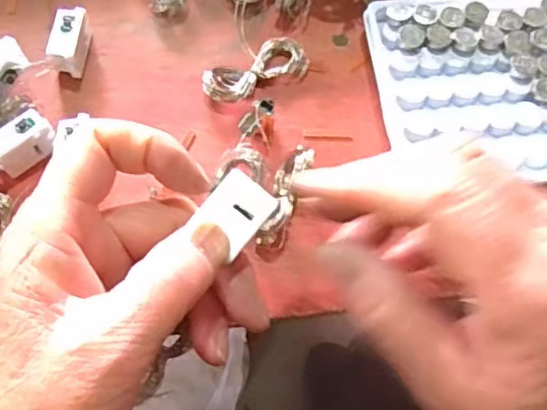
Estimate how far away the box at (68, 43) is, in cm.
28.8
